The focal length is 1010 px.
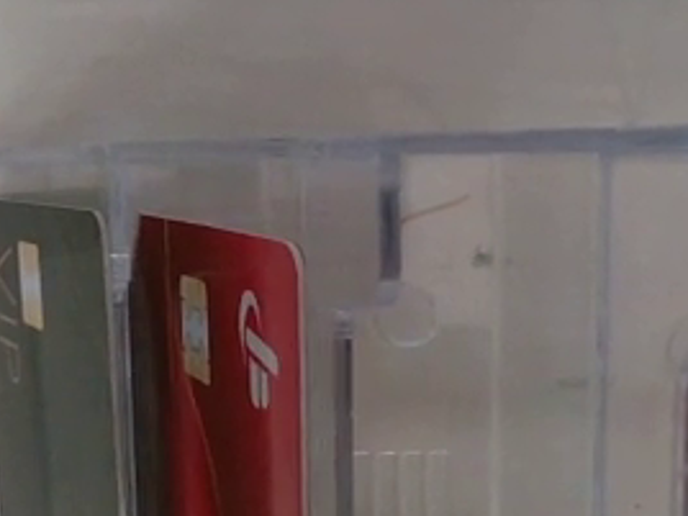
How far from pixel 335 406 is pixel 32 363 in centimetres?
4.8

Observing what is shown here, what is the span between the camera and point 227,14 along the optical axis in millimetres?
149

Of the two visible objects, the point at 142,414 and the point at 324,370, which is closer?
the point at 142,414

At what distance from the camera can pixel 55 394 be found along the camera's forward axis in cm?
12.8

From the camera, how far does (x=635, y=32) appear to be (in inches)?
6.08

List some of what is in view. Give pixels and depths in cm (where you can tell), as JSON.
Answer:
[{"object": "red card", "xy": [224, 427], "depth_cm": 9.8}, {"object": "grey card", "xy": [52, 427], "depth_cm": 13.0}, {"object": "clear tray", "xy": [617, 139]}]

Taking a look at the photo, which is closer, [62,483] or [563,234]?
[62,483]

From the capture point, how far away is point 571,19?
0.153 meters

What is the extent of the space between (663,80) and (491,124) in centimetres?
2.7

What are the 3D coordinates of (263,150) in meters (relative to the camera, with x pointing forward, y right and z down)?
(0.152, -0.012, -0.016)

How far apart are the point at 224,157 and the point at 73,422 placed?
47mm

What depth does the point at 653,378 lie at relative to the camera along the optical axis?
0.161 m

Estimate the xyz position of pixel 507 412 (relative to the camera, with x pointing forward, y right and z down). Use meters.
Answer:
(0.159, 0.025, 0.024)

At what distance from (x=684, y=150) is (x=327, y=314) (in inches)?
2.35

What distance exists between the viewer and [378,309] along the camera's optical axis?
156 millimetres

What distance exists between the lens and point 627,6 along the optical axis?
154 mm

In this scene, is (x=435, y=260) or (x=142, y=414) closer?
(x=142, y=414)

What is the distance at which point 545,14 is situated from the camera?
0.502 ft
